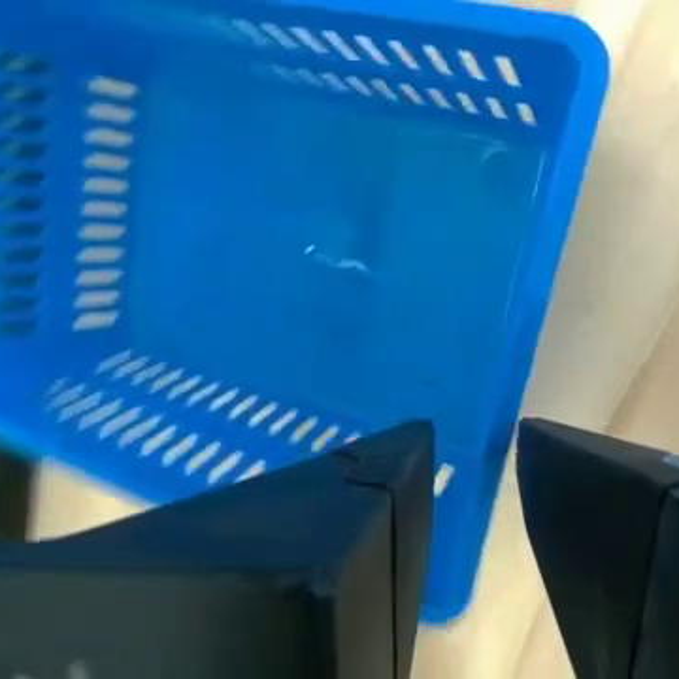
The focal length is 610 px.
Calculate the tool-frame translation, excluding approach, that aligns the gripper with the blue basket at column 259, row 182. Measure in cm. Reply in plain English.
You'd move 5.9 cm to the left and 3.9 cm up.
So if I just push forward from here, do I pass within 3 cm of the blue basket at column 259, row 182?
No.
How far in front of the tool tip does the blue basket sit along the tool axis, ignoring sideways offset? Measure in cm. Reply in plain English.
9.2 cm more.
